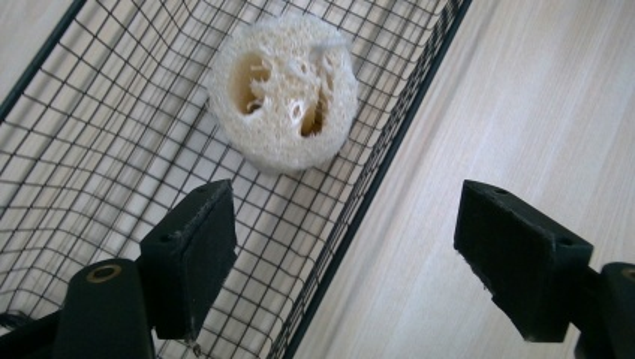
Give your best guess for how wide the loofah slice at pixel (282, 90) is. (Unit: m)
roughly 0.058 m
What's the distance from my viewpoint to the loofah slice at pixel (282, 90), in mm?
About 130 mm.
